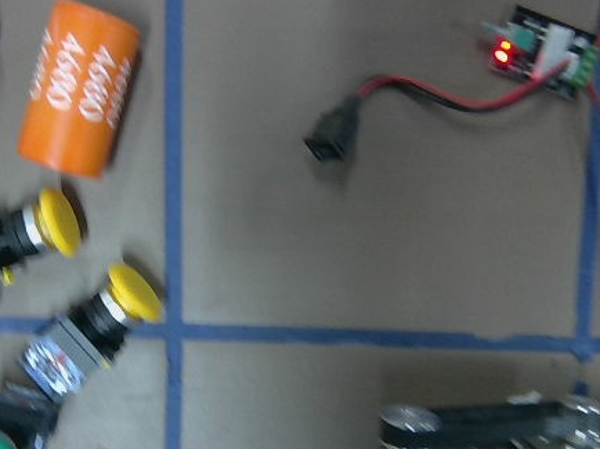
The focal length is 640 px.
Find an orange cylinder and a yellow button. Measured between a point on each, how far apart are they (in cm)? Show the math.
Orange cylinder: at (89, 46), depth ≈ 31.2 cm
Yellow button: at (132, 293), depth ≈ 34.2 cm
Difference across the image ≈ 12.3 cm
Depth difference = 34.2 - 31.2 = 3.0 cm
Distance = √(difference across the image² + depth difference²) = √(12.3² + 3.0²) = 12.7 cm
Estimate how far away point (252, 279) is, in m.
0.37
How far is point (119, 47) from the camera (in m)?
0.32
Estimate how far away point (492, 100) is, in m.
0.36
